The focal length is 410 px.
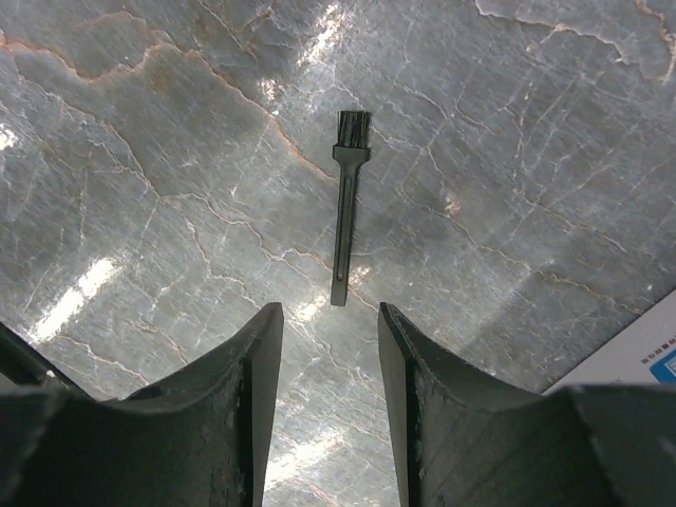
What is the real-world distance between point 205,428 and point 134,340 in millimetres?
171

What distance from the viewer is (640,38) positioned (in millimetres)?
129

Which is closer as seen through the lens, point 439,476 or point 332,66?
point 439,476

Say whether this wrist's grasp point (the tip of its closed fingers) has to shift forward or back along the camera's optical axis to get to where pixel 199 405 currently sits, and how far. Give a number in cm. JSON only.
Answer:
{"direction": "back", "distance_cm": 8.6}

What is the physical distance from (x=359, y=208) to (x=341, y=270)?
0.03m

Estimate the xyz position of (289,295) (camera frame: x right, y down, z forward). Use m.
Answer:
(-0.020, 0.018, 0.184)

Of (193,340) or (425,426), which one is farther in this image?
(193,340)

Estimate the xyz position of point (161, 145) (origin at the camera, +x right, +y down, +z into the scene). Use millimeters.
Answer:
(-70, -44, 164)

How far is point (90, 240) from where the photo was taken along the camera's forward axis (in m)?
0.19

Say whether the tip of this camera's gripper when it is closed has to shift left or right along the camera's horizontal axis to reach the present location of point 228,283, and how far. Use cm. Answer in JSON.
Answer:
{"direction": "left", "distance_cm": 4.6}

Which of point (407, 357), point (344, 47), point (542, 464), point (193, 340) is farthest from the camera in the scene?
point (193, 340)

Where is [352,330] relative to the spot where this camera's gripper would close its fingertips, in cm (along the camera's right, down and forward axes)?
(0.9, 1.3, 3.7)

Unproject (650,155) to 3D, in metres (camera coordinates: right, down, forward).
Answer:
(0.109, -0.034, 0.142)

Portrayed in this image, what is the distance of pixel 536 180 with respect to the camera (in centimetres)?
15.0

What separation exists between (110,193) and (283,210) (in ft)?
0.25

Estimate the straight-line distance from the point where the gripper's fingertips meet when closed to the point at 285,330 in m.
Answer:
0.05

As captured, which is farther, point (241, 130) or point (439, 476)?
point (241, 130)

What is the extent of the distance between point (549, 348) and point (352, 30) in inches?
5.88

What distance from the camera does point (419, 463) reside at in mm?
78

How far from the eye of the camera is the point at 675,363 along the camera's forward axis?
0.14m

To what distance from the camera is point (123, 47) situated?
15.2 centimetres

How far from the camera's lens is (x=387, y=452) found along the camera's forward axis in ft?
0.70

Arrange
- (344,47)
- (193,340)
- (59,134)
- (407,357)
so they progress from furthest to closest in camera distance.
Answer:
(193,340) → (59,134) → (344,47) → (407,357)

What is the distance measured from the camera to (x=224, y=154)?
163 millimetres

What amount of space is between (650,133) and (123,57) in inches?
7.48

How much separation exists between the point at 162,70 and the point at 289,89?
49 millimetres

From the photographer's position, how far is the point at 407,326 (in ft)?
0.38
